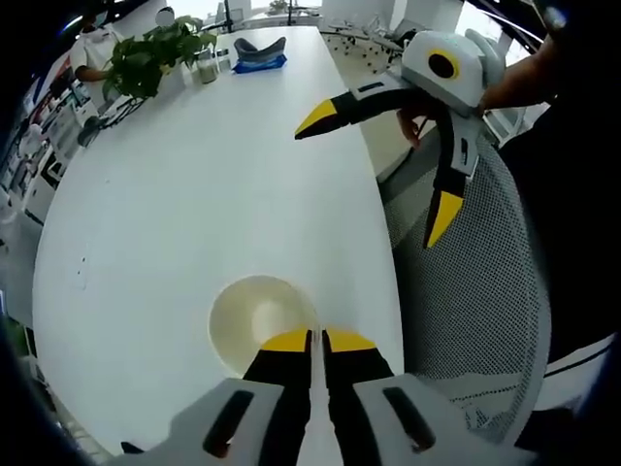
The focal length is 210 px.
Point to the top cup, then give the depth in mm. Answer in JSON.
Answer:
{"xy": [254, 318], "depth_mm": 132}

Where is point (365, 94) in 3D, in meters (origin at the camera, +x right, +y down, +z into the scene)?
(0.048, -0.131, 0.159)

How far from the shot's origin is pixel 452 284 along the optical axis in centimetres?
22.0

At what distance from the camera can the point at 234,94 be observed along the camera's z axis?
1.381 ft

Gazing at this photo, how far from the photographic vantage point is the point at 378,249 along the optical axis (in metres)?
0.267

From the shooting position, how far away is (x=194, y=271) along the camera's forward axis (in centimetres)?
23.7

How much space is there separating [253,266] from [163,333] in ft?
0.548

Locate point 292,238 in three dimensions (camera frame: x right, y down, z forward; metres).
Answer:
(-0.029, 0.007, 0.266)

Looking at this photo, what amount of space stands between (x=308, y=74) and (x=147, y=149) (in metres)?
0.493

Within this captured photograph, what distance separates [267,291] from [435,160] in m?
0.266

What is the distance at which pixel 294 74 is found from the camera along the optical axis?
0.481m

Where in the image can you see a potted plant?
[155, 53]

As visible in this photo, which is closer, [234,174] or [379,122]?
[234,174]

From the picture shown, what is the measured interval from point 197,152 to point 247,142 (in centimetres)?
10.3

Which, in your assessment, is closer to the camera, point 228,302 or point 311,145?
point 228,302

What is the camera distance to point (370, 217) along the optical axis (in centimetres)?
28.6

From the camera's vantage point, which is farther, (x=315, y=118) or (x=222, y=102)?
(x=222, y=102)

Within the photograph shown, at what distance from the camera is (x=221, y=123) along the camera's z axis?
0.363m

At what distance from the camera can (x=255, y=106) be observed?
0.392m

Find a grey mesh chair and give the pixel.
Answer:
[466,282]
